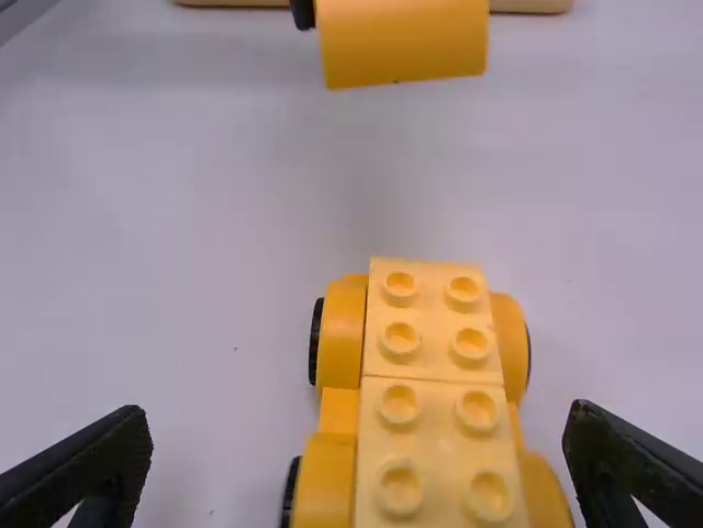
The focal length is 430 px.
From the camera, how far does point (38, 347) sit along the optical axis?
14.3 centimetres

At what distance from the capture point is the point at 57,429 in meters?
0.124

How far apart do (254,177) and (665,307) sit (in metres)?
0.183

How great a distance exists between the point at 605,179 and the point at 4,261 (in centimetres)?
27.4

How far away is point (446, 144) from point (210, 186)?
0.413 ft

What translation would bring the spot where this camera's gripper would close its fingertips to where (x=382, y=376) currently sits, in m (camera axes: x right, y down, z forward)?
(0.006, -0.011, 0.001)

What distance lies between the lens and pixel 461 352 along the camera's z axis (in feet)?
0.320

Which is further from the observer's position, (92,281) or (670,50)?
(670,50)

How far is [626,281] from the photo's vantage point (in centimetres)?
17.1

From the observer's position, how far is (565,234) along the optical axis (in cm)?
18.9

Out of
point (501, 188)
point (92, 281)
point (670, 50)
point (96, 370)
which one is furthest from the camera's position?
point (670, 50)

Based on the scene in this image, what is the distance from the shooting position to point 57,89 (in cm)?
26.4

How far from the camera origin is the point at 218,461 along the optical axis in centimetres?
12.0

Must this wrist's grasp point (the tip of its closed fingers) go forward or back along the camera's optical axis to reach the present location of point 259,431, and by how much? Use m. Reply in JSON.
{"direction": "forward", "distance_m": 0.031}

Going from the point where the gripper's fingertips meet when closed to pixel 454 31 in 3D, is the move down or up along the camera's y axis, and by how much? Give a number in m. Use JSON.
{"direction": "up", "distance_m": 0.080}

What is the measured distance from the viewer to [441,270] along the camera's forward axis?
0.117 m

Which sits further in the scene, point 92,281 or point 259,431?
point 92,281

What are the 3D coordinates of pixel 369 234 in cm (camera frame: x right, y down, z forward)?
(0.7, -1.5, 18.4)

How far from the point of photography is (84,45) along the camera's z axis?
0.311 meters

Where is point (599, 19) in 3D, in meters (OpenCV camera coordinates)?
(0.224, -0.226, 0.387)

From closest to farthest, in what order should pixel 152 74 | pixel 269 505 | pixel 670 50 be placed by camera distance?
pixel 269 505 → pixel 152 74 → pixel 670 50

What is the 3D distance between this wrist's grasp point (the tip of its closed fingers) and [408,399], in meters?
0.013

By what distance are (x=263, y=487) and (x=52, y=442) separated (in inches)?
2.47

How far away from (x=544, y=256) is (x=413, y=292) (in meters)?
0.096

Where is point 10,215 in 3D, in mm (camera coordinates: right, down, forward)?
(-149, -24, 186)

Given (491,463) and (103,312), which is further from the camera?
(103,312)

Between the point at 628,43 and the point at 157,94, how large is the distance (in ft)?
1.197
